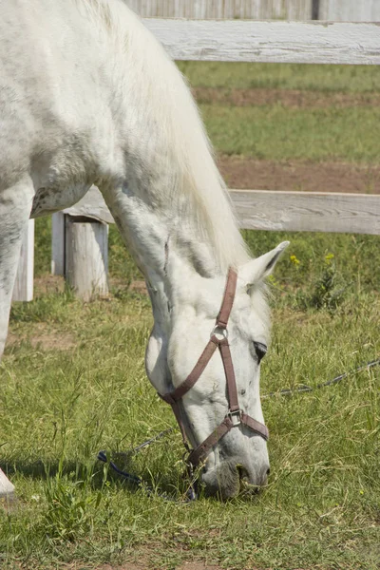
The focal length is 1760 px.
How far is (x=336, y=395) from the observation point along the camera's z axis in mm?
8500

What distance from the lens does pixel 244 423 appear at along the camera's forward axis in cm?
664

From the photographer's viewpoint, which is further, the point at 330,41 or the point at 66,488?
the point at 330,41

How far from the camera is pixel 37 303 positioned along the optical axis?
40.7ft

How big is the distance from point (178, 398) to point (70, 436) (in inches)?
60.6

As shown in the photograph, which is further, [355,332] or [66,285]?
[66,285]

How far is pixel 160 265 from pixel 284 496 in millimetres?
1065

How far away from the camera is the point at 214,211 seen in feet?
21.7

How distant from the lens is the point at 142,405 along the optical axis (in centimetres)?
873

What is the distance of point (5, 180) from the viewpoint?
6.16 metres

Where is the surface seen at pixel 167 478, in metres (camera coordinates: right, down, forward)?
(-0.09, 0.80, 7.24)

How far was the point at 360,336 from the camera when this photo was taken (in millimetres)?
10148

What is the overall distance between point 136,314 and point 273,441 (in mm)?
4274

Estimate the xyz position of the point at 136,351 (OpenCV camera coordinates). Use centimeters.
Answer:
(-31, 39, 1027)

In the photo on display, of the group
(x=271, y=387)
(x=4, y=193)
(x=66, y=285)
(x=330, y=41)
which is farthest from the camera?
(x=66, y=285)

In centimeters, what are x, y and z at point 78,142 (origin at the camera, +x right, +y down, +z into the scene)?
(-40, -51, 629)

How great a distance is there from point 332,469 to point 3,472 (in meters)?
1.44

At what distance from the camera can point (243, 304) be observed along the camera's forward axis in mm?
6656

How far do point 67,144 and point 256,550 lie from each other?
1580 millimetres

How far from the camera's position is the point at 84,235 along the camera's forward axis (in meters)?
12.9

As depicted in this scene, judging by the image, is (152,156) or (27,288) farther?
(27,288)

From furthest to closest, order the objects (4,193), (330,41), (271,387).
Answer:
(330,41), (271,387), (4,193)

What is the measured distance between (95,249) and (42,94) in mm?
6838
